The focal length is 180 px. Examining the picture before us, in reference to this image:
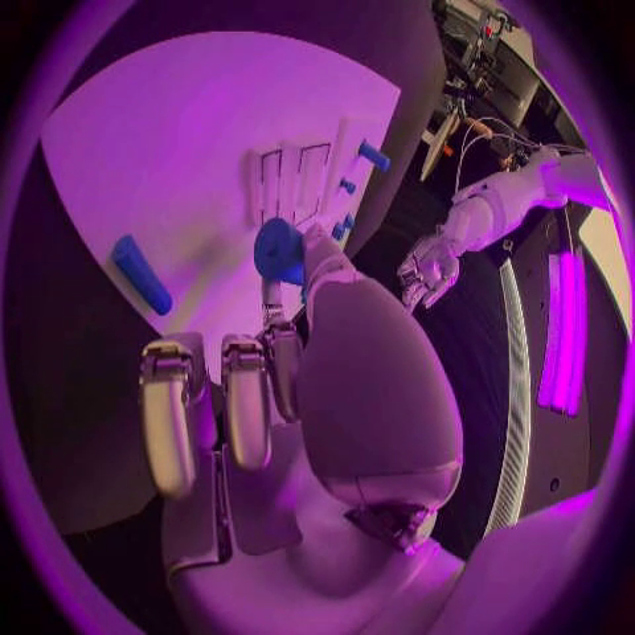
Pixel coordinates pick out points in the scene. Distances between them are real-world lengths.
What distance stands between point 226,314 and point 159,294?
10.4cm

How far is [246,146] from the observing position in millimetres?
96

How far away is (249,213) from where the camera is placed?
0.449 ft

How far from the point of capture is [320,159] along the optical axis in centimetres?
13.9

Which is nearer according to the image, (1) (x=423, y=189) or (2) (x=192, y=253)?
(2) (x=192, y=253)

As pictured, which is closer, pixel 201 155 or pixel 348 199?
pixel 201 155

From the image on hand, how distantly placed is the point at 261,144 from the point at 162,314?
119 millimetres

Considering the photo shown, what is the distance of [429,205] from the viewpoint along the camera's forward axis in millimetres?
1398

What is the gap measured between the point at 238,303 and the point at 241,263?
0.155 feet

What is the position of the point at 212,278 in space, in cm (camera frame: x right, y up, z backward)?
(-9.0, 2.8, -14.3)

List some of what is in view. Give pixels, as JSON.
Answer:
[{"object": "blue bar", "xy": [140, 274]}]

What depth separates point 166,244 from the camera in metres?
0.088

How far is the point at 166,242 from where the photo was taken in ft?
0.289

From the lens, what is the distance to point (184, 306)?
130mm

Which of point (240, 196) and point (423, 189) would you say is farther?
point (423, 189)

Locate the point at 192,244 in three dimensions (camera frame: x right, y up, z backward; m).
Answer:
(-0.087, 0.042, -0.107)

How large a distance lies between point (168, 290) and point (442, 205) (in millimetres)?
2151

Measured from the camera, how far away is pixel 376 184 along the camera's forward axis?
1.155ft
